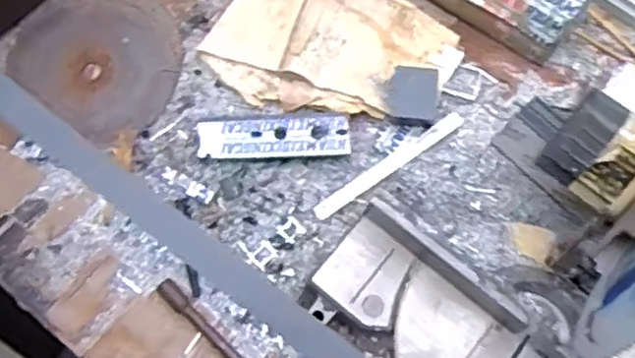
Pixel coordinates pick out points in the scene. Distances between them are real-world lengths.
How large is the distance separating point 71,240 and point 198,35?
34.4 centimetres

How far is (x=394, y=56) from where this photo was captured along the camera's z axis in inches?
36.41

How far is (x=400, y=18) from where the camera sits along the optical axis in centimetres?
94.4

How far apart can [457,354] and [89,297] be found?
1.499 ft

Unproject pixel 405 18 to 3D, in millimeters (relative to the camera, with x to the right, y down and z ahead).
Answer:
(127, -233, 944)

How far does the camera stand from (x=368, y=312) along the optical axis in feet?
2.46

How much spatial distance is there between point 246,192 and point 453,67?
33.8cm

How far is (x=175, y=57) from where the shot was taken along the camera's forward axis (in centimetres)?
94.8

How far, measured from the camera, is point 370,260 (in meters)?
0.77

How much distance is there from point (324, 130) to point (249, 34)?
7.89 inches

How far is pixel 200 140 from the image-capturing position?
0.89 metres

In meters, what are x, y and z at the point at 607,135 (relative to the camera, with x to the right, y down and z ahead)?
(0.305, -0.046, 0.685)

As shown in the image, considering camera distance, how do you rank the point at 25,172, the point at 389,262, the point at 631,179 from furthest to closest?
the point at 25,172, the point at 389,262, the point at 631,179

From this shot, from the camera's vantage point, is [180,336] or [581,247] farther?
[180,336]

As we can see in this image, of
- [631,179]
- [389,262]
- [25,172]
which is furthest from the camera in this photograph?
[25,172]

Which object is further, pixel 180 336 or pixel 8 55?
pixel 8 55

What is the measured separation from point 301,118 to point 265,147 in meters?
0.06

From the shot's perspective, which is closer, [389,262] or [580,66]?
[389,262]

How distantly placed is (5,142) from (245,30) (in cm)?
36.6

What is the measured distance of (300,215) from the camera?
2.832ft

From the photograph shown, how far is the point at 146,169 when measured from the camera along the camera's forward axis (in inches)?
34.76

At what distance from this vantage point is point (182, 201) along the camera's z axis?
867 mm

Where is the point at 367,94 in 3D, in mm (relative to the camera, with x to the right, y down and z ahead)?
(69, -117, 909)
